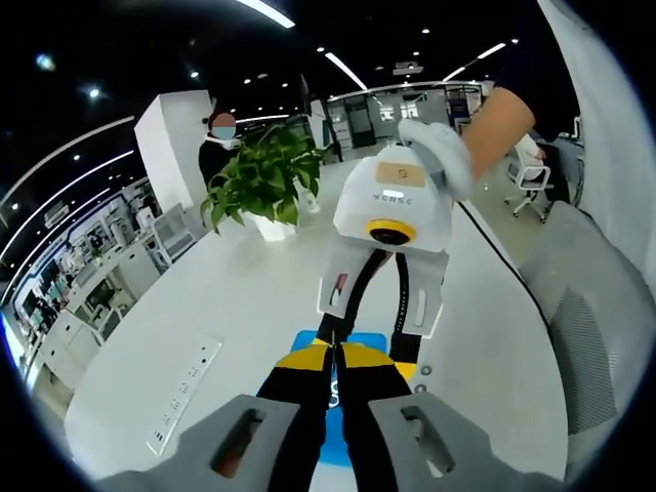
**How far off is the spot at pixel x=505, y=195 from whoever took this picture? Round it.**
Roughly 2.0 metres.

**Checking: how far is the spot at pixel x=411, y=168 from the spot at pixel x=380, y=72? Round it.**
Roughly 5.9 metres.

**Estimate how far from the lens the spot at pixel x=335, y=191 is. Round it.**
Roughly 1.0 metres.

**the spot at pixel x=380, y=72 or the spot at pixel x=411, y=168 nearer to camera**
The spot at pixel x=411, y=168.

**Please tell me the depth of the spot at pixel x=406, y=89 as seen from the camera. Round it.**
Roughly 4.3 metres.

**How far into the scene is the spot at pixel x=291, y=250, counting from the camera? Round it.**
Roughly 0.6 metres.

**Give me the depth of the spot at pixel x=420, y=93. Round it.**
Roughly 4.3 metres.

